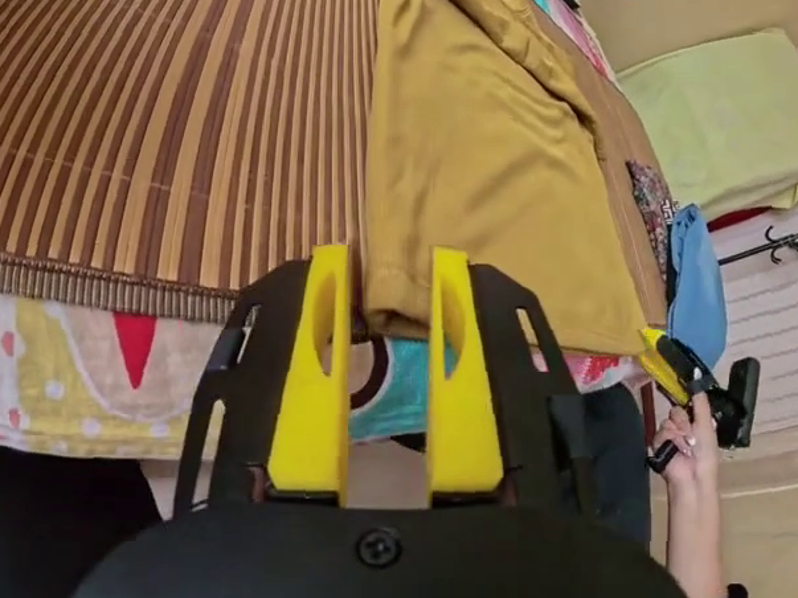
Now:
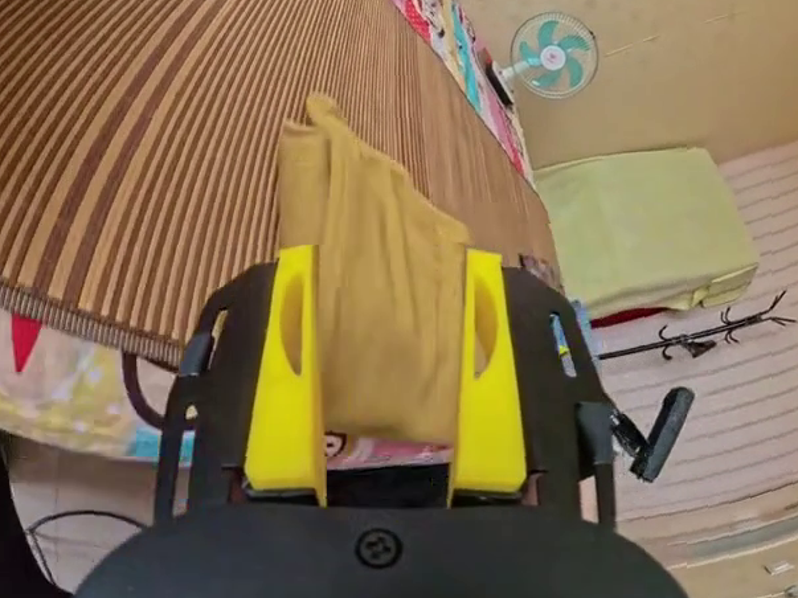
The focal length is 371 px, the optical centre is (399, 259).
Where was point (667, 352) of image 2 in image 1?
[776, 255]
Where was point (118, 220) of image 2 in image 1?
[226, 146]
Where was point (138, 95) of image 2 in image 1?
[217, 25]
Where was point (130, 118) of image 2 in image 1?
[214, 46]
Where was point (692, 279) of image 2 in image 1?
[792, 174]
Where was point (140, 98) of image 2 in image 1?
[220, 27]
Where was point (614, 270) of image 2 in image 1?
[713, 170]
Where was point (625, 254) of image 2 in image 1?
[721, 152]
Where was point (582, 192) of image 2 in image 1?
[667, 91]
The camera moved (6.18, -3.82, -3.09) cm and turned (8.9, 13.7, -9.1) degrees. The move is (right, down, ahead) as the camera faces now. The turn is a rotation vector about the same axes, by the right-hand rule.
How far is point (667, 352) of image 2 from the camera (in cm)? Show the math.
In image 1: (776, 255)
Lens distortion: too large to triangulate
Depth ≈ 268.8 cm
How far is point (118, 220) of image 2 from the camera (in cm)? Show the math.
In image 1: (226, 146)
Lens distortion: too large to triangulate
Depth ≈ 25.9 cm
